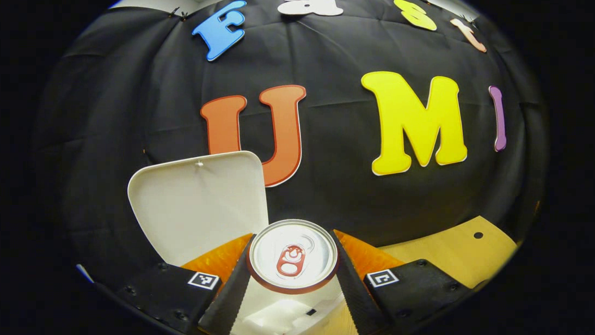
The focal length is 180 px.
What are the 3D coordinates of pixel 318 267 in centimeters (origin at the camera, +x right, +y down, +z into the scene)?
(1.4, 7.4, 9.7)

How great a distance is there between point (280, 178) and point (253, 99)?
0.241 meters

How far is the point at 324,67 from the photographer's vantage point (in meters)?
0.386

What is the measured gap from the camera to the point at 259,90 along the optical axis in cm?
40.8

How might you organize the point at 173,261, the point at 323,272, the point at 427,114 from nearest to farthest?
the point at 323,272 < the point at 173,261 < the point at 427,114

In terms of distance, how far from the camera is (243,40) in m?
0.400

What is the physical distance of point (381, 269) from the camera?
0.230 ft

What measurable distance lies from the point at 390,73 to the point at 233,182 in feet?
1.551

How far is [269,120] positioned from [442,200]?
0.571 metres

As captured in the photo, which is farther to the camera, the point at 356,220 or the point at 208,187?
the point at 356,220

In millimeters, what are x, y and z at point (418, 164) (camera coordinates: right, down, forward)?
(317, -6, 375)

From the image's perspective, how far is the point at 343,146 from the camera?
397 millimetres

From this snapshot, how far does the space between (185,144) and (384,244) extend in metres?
0.703

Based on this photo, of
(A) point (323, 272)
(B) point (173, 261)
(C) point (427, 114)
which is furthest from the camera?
(C) point (427, 114)

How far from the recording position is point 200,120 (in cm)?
42.9

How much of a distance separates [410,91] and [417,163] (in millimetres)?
216

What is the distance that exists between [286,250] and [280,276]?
0.072 ft

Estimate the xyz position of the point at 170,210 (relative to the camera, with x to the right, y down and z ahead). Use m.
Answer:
(-0.140, 0.055, 0.148)

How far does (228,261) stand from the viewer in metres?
0.087

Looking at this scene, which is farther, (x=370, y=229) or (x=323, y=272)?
(x=370, y=229)

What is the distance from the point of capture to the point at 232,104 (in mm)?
417

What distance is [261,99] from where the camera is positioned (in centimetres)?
40.8

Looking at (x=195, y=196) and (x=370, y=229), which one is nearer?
(x=195, y=196)
